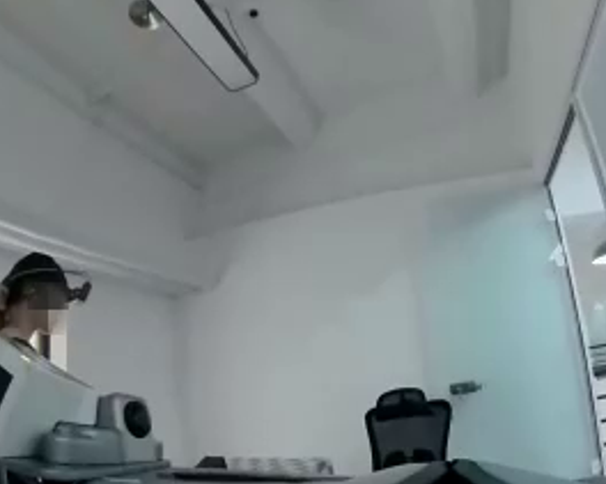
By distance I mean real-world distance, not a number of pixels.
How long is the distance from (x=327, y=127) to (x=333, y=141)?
0.655 feet

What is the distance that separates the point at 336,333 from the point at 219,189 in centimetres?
192.8

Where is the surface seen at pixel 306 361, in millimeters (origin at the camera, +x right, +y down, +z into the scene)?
(-9, 877, 2568)

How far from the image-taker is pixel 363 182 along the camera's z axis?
9.361 ft

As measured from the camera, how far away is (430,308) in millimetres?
2237

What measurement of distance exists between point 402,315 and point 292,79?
2133 millimetres

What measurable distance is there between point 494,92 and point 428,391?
2.571 metres

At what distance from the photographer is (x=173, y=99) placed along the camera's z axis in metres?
2.991

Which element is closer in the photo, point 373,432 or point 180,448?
point 373,432

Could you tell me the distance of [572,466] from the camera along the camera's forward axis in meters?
1.418

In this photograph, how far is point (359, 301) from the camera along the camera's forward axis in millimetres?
2512

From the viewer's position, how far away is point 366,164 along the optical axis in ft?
9.552

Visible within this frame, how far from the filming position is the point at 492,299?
204.5cm

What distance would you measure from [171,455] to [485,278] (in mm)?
2928

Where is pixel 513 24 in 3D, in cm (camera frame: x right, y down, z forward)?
(134.8, -168.8, 203.5)

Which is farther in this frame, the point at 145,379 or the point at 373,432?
the point at 145,379

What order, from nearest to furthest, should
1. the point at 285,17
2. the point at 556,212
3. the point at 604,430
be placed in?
the point at 604,430 → the point at 556,212 → the point at 285,17

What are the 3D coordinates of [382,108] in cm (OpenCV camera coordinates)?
(64.8, -122.6, 307.9)

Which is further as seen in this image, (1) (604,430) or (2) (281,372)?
(2) (281,372)

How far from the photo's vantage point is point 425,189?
2.565m

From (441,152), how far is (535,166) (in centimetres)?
76.9

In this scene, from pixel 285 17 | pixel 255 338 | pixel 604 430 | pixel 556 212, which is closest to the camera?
pixel 604 430

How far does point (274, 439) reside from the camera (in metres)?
2.496
